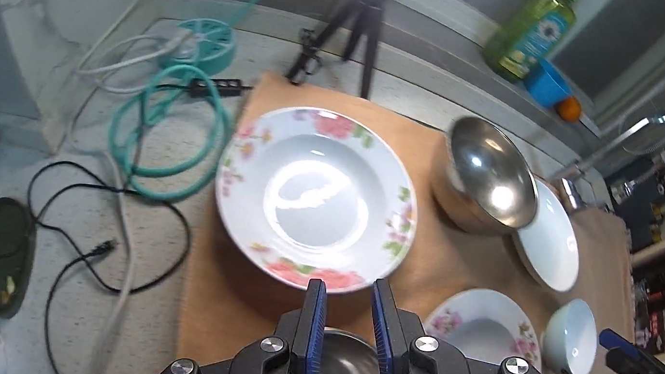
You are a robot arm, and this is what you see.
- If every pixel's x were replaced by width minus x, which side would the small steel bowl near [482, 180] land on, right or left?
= left
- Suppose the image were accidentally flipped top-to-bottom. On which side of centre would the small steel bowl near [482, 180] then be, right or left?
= right
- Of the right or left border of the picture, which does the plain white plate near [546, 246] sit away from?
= left
